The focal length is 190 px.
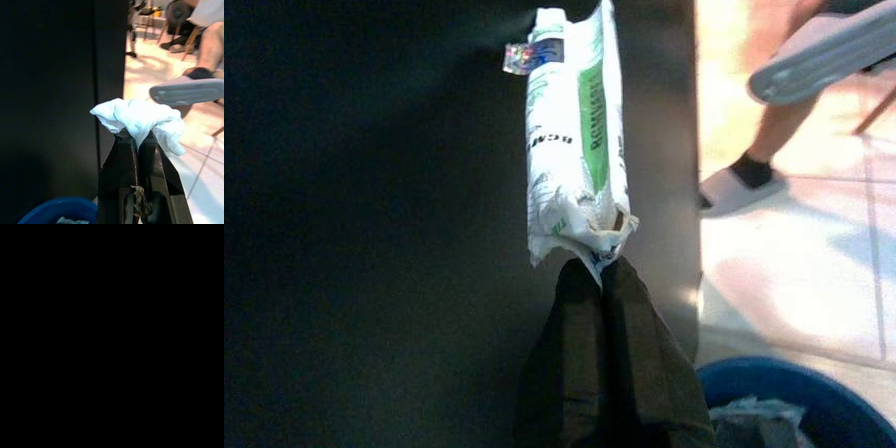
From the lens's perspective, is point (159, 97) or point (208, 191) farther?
point (208, 191)

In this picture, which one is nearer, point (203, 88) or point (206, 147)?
point (203, 88)

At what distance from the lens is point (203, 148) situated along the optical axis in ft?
3.65

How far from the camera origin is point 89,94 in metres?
0.55

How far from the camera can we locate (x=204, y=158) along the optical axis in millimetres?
1053

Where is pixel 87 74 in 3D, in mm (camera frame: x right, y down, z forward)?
(-65, -99, 507)

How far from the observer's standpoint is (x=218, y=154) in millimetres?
1081

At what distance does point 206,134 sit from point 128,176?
1.29 metres

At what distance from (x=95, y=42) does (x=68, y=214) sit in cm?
52.2

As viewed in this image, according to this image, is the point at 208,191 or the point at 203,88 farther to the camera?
the point at 208,191

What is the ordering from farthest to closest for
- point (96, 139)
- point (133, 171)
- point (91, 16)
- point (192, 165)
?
point (192, 165) > point (96, 139) > point (91, 16) > point (133, 171)

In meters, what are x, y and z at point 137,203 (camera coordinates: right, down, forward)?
(0.009, 0.031, 0.063)

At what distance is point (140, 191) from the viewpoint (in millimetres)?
65

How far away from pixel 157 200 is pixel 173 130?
6.3cm

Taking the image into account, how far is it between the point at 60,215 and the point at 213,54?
2.817 feet

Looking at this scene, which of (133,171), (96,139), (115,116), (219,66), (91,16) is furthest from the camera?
(219,66)

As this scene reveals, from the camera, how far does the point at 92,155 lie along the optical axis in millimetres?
689

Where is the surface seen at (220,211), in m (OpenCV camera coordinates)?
(0.477, 0.436, 0.824)

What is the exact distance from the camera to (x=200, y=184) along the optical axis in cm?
92.4

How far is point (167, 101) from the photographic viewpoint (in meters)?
0.75

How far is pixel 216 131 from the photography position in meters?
1.19

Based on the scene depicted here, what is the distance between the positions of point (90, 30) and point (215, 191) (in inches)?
35.79

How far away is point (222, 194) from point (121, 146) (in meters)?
1.03
